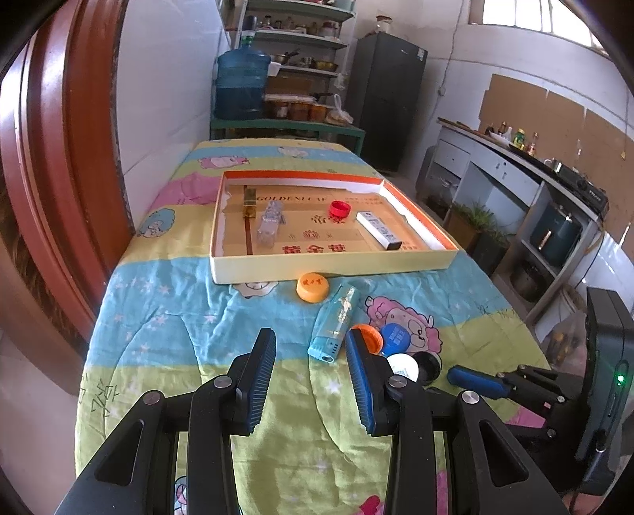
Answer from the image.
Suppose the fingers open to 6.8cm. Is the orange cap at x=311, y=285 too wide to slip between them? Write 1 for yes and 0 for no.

0

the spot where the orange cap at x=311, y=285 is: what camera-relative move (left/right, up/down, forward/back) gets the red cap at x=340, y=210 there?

4.0cm left, 10.0cm down, 11.4cm back

